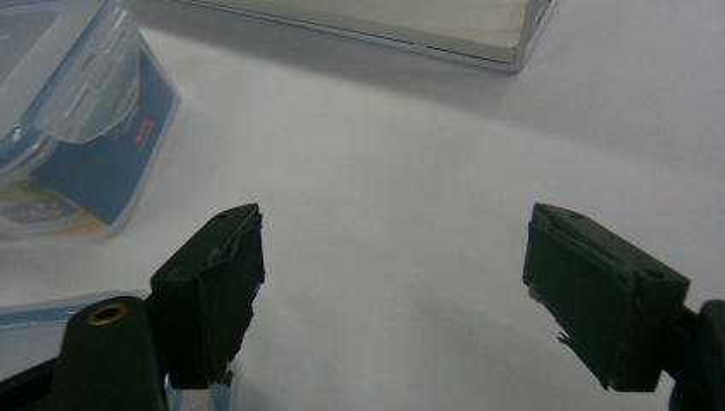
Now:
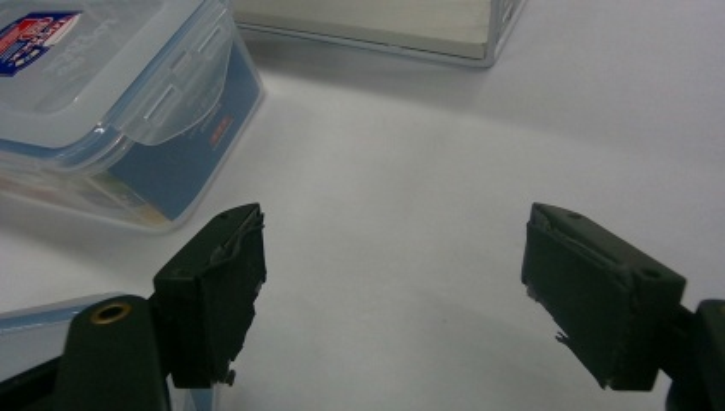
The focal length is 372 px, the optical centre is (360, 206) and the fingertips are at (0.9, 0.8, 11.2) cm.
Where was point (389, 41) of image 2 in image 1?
[413, 40]
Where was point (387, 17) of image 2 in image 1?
[412, 15]
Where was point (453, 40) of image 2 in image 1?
[483, 42]
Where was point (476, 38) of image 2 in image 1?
[506, 42]
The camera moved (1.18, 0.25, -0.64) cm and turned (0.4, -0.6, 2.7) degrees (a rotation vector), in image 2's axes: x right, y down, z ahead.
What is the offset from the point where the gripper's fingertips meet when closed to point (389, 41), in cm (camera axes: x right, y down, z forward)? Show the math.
Match in image 1: (413, 40)
Lens distortion: small
Corrected for the turn = (413, 40) rotated by (-0.4, 0.6, -2.7) degrees = (409, 40)
Parallax in x = 409 - 389 = 20 px
Pixels from centre = 409 - 360 = 49 px
Depth = (focal length · move right - pixels from centre · move ahead) / parallax = (372 · 1.18 - 49 · (-0.64)) / 20 = (438.96 - (-31.36)) / 20 = 470.32 / 20 = 23.5 cm
Right of the camera = (x - centre x) · depth / focal length = (389 - 360) · 23.5 / 372 = 1.8 cm
Down from the camera = (y - centre y) · depth / focal length = (41 - 206) · 23.5 / 372 = -10.4 cm
From the fingertips = (right, down, depth) - fingertips = (1.8, -10.4, 23.5) - (0.9, 0.8, 11.2) = (0.9, -11.2, 12.3) cm
Between the fingers? no
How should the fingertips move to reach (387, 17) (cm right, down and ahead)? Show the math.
Match in image 1: (412, 15)
Lens distortion: small
Corrected for the turn = (412, 15) rotated by (-0.4, 0.6, -2.7) degrees = (407, 16)
Parallax in x = 407 - 387 = 20 px
Pixels from centre = 407 - 360 = 47 px
Depth = (focal length · move right - pixels from centre · move ahead) / parallax = (372 · 1.18 - 47 · (-0.64)) / 20 = (438.96 - (-30.08)) / 20 = 469.04 / 20 = 23.5 cm
Right of the camera = (x - centre x) · depth / focal length = (387 - 360) · 23.5 / 372 = 1.7 cm
Down from the camera = (y - centre y) · depth / focal length = (17 - 206) · 23.5 / 372 = -11.9 cm
From the fingertips = (right, down, depth) - fingertips = (1.7, -11.9, 23.5) - (0.9, 0.8, 11.2) = (0.8, -12.7, 12.3) cm
Between the fingers? no
